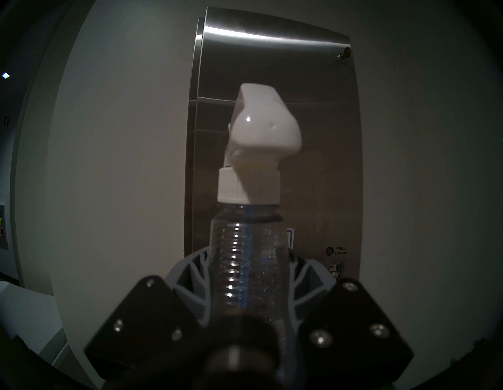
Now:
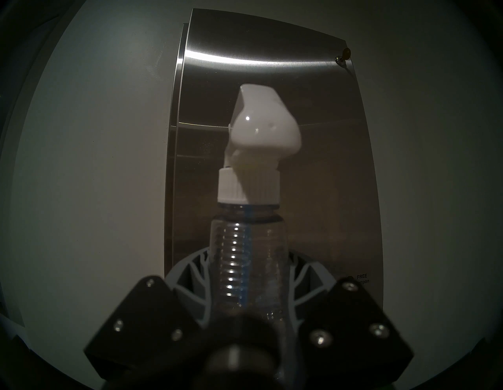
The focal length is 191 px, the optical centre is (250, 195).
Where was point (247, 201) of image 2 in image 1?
moved
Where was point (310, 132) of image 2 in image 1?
[307, 125]
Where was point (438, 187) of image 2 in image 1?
[430, 177]
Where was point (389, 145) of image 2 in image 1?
[385, 135]
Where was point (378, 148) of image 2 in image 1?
[373, 138]
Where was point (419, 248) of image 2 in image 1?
[404, 231]
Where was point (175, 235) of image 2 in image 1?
[193, 206]
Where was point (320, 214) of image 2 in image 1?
[309, 195]
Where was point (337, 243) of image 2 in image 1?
[322, 219]
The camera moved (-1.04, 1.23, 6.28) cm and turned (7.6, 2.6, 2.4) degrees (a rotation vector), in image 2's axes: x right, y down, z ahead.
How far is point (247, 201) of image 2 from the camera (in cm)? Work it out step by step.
Same point in image 1: it moved, so can't triangulate
Estimated depth ~ 9.2 cm
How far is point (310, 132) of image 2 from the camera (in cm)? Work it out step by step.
Same point in image 1: (307, 125)
Lens distortion: small
Corrected for the turn = (307, 125) rotated by (-7.6, -2.6, -2.4) degrees = (293, 151)
Parallax in y = 151 - 132 = 19 px
Pixels from centre = 151 - 195 = -44 px
Depth = (focal length * move down - pixels from centre * move ahead) / parallax = (191 * 1.23 - (-44) * 6.28) / 19 = (234.93 - (-276.32)) / 19 = 511.25 / 19 = 26.9 cm
